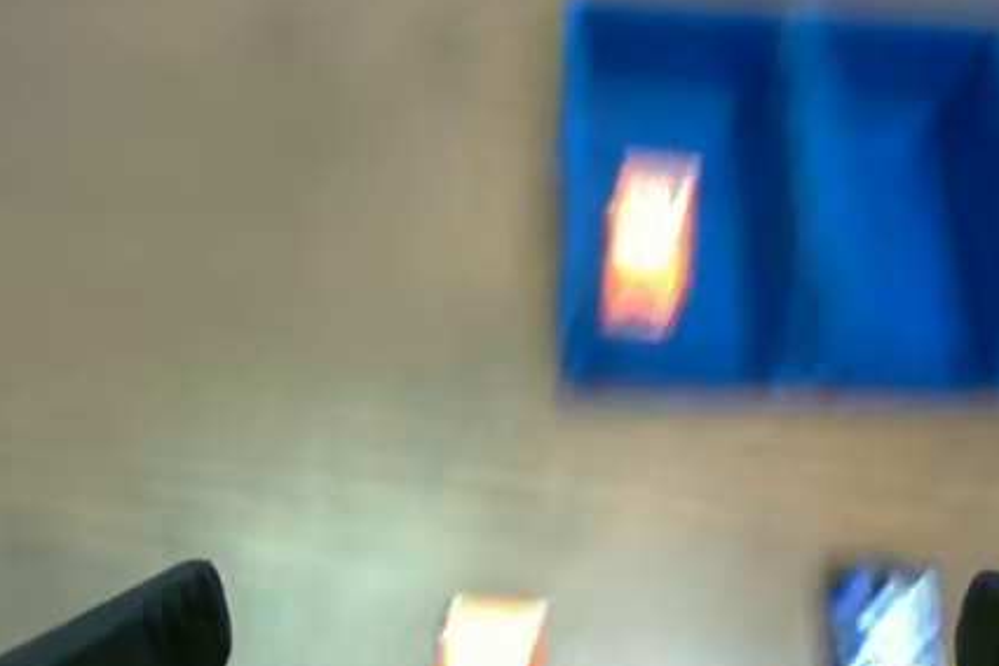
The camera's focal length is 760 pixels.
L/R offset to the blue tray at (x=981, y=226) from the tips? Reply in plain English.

Laterally, the blue tray at (x=981, y=226) lies away from the gripper tips by 0.163 metres to the right.

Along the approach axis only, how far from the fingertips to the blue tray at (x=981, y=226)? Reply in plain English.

The gripper's remaining advance to be level with the blue tray at (x=981, y=226) is 0.264 metres.

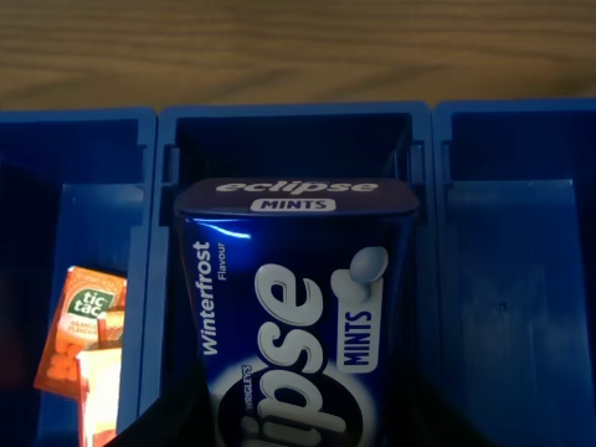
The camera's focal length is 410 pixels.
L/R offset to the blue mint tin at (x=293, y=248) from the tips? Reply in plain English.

Laterally, the blue mint tin at (x=293, y=248) lies away from the gripper tips by 0.003 metres to the left.

